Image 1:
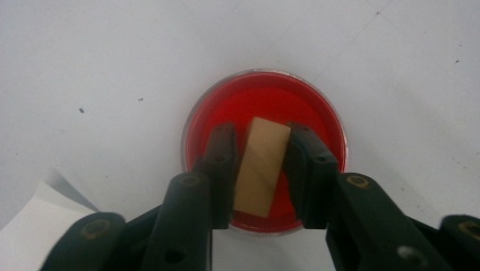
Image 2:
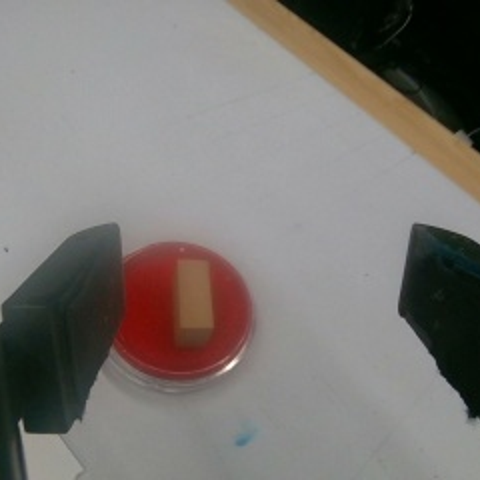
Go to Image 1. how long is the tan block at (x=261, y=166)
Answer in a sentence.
Based on the photo, the length of the tan block at (x=261, y=166) is estimated at 3.6 cm.
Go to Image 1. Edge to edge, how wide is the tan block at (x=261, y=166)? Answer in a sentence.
The real-world width of the tan block at (x=261, y=166) is close to 1.5 cm.
